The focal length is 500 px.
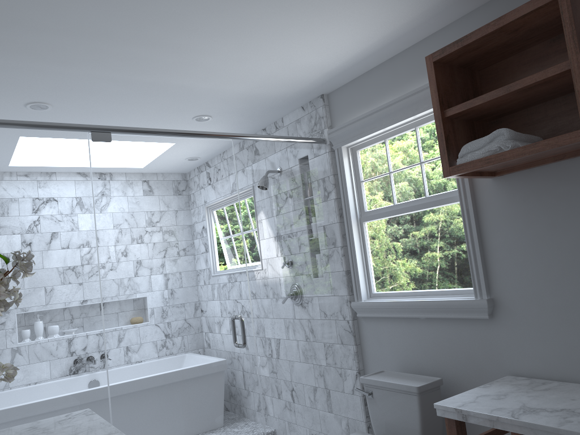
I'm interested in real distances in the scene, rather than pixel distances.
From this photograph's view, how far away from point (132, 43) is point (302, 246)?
14.3ft

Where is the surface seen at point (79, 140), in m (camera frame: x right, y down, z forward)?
(-3.09, -1.13, 7.38)

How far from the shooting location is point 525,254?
231cm

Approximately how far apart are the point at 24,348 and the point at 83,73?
14.2ft

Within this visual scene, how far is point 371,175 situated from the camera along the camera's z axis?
52.5 ft

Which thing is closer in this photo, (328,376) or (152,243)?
(328,376)

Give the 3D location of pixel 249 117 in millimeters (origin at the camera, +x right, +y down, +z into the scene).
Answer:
(-303, -748, 3758)

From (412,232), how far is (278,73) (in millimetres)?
12546

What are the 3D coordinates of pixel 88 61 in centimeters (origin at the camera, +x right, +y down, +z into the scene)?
(-102, -79, 254)

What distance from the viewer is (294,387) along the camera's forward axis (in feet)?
18.5

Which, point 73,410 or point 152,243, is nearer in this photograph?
point 73,410

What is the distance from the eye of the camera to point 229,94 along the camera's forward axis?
3239 millimetres

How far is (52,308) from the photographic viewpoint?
6079 millimetres

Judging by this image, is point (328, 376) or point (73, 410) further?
point (328, 376)

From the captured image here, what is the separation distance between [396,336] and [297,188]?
13.8ft

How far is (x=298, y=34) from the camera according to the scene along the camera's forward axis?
2524mm

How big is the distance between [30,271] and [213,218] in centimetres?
551

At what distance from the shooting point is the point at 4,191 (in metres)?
6.76

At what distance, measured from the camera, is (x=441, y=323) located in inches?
107

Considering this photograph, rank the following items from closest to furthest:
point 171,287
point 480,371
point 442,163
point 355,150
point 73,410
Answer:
point 442,163 → point 480,371 → point 355,150 → point 73,410 → point 171,287

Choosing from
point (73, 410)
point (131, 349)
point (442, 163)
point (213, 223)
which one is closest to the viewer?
point (442, 163)

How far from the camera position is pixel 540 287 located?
2264 millimetres

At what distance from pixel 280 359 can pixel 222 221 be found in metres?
2.37
